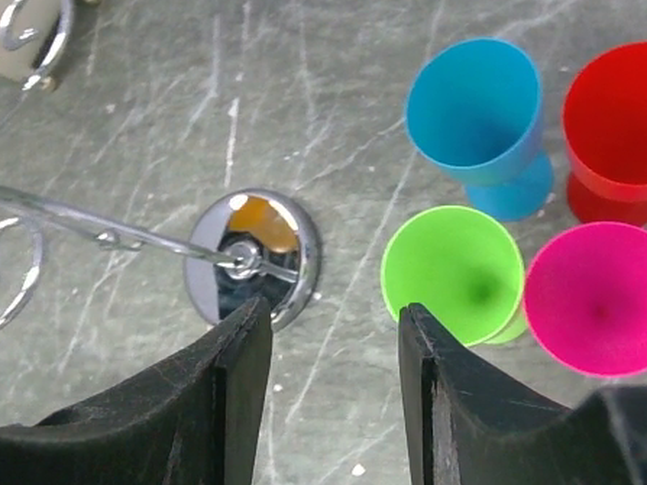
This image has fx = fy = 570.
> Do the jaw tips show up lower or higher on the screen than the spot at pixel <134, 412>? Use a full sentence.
In the picture, the jaw tips appear higher than the spot at pixel <134, 412>.
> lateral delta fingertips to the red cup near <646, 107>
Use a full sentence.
Laterally, the red cup near <646, 107> lies away from the gripper tips by 18 cm right.
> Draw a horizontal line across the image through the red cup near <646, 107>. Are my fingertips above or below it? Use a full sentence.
The fingertips appear below the red cup near <646, 107> in the image.
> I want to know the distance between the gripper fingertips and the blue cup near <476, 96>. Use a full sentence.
Distance from the claw tips to the blue cup near <476, 96> is estimated at 29 cm.
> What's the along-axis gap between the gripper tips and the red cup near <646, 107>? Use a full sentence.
The fingertips would draw even with the red cup near <646, 107> after a forward move of 21 cm.
